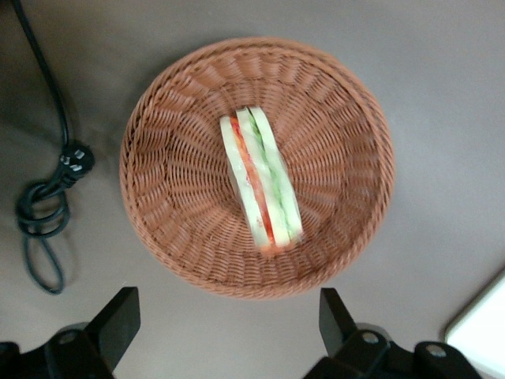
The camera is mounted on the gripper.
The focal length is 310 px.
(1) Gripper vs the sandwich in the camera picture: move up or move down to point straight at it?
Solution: up
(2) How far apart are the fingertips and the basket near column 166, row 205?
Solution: 23.0 cm
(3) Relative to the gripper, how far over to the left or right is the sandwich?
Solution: right 1.8 cm
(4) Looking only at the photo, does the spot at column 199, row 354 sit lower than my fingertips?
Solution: yes
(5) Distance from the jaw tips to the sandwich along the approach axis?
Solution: 12.6 cm
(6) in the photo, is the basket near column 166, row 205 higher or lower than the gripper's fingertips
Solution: higher
